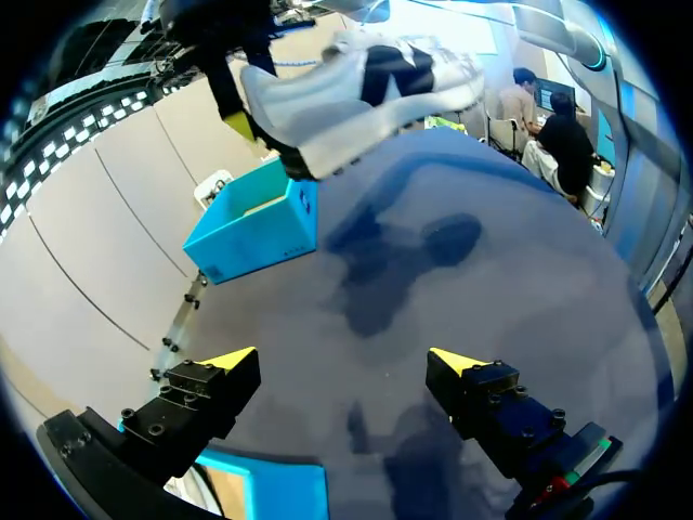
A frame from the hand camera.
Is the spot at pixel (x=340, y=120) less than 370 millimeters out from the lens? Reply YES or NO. YES.
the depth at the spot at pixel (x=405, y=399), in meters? About 0.242 meters.
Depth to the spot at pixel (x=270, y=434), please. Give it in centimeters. About 24.8 centimeters.
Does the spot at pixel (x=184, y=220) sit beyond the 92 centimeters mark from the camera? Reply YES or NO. YES.
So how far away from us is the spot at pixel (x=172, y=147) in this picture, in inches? About 64.9 inches.
